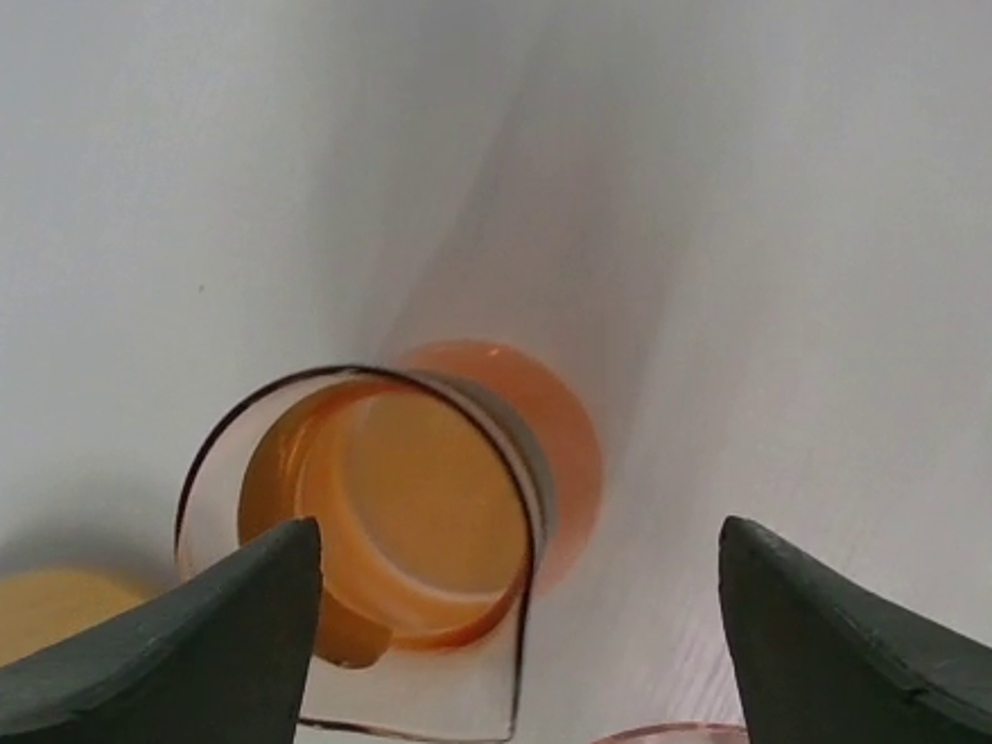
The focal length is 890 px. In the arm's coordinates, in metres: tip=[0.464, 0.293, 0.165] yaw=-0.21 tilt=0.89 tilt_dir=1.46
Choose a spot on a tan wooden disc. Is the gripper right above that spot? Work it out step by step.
Tan wooden disc: at (7, 620)
Spot straight below the gripper: (577, 484)
Error right in the picture ≈ -0.190 m
Error up in the picture ≈ -0.045 m
Picture right, in the arm's axes = (cos(yaw), sin(yaw)) = (cos(-0.21), sin(-0.21)) = (0.978, -0.208)
Picture up, in the arm's axes = (-sin(yaw), cos(yaw)) = (0.208, 0.978)
Move = error right · picture right + error up · picture up = -0.190 · (0.978, -0.208) + (-0.045) · (0.208, 0.978) = (-0.195, -0.004) m
New position = tip + move = (0.464, 0.293) + (-0.195, -0.004) = (0.269, 0.289) m
Distance to move = √((-0.195)² + (-0.004)²) = 0.195 m
Lined up (within 0.02 m)? 0.195 ≥ 0.02, so no
